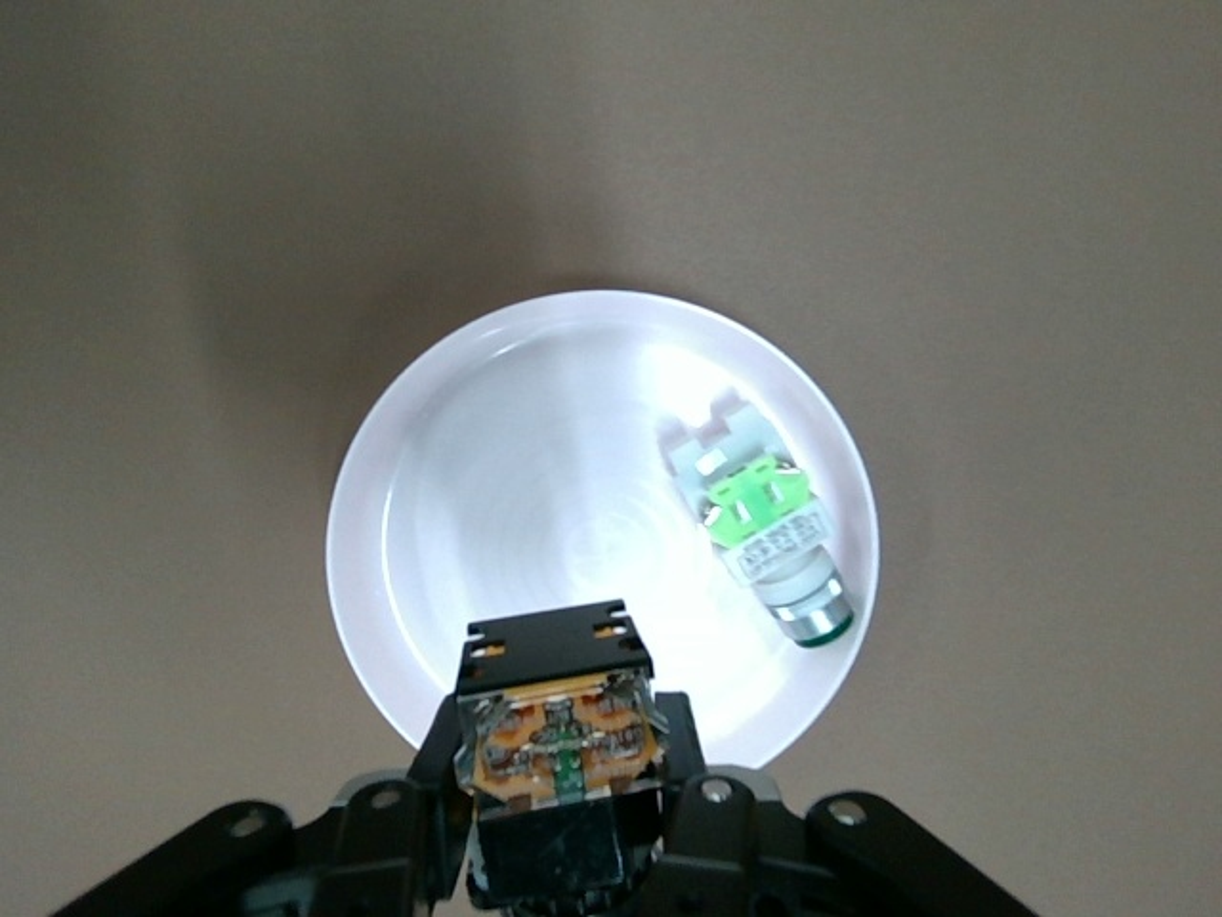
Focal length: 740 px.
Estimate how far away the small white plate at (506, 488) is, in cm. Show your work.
Actual size: about 18.0 cm
Opposite edges: (333, 507), (876, 539)
Size in pixels = sqrt((876 - 333)^2 + (539 - 507)^2) = 544 px
Distance from the camera = focal length * actual size / size in pixels = 740 * 18.0 / 544 = 24.5 cm
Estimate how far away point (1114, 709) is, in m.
0.284
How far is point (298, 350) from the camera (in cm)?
24.7
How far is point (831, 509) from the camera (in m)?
0.253
